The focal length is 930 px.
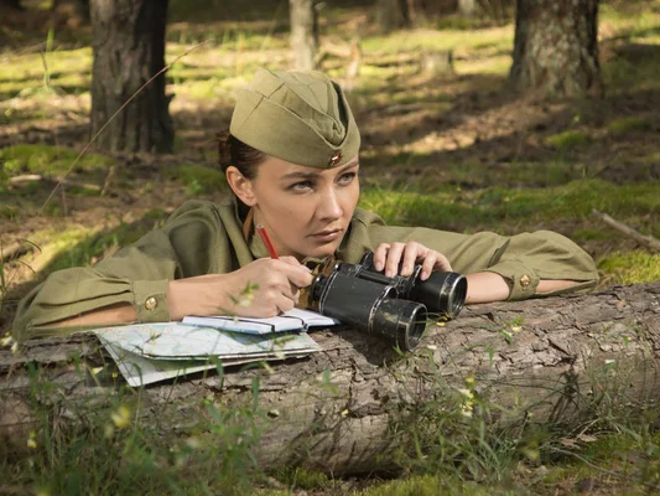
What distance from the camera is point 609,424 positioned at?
143 inches

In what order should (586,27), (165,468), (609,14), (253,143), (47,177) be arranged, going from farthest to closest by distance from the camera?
(609,14), (586,27), (47,177), (253,143), (165,468)

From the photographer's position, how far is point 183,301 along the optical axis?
3495 mm

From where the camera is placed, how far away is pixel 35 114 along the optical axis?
11543mm

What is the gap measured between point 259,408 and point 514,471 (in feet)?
3.07

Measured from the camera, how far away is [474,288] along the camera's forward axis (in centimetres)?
389

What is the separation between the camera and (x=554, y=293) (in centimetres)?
416

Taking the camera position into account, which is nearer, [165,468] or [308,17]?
[165,468]

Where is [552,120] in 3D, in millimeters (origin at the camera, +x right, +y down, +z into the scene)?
(2568, -1462, 10740)

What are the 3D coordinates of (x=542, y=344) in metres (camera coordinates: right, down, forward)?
(0.83, 0.37, 3.64)

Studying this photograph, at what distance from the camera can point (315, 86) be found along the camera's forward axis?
3.91m

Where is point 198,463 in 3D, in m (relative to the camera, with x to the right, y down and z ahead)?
(-0.42, 0.68, 2.94)

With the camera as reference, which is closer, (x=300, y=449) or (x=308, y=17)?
(x=300, y=449)

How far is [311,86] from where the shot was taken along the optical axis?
3902 mm

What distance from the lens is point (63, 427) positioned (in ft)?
9.73

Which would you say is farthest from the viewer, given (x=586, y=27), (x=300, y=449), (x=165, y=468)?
(x=586, y=27)

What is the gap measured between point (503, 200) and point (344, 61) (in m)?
9.05

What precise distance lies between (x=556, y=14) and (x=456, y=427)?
880cm

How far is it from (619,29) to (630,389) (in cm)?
1440

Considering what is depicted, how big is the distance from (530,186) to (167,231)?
16.4 feet

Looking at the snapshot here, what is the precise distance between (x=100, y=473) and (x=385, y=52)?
613 inches

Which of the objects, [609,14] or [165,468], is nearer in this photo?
[165,468]

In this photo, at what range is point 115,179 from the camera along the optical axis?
8232 mm
